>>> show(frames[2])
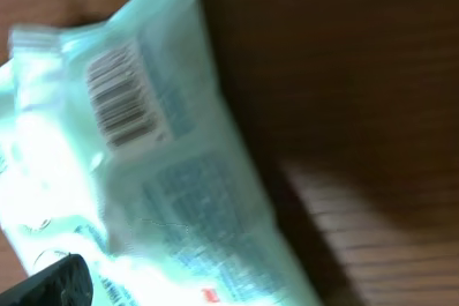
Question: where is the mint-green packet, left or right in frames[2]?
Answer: left

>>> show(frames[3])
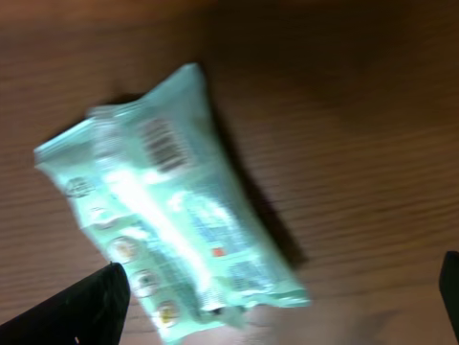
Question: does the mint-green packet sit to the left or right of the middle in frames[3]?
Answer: left

